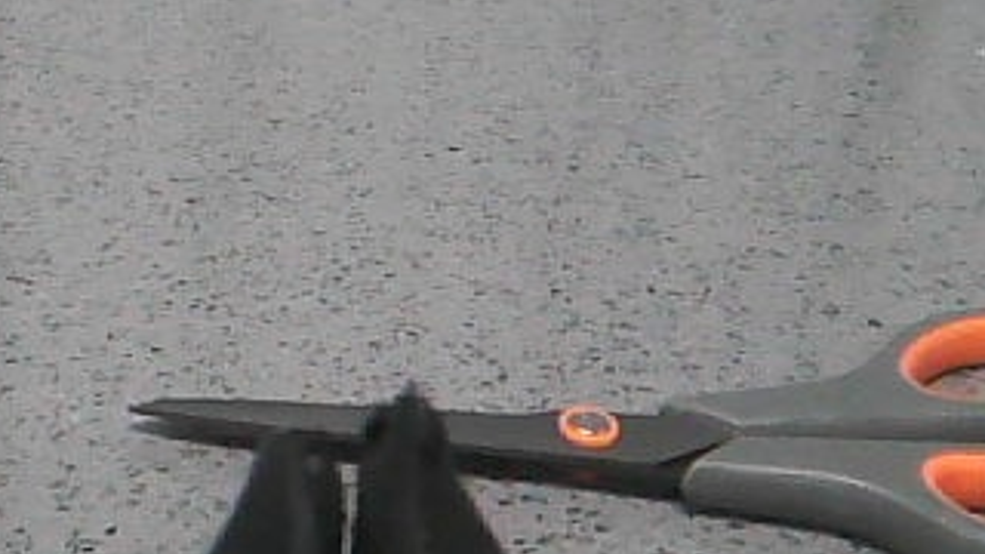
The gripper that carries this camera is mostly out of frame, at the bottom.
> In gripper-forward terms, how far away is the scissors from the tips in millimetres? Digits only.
123
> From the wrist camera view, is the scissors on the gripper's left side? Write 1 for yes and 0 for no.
0
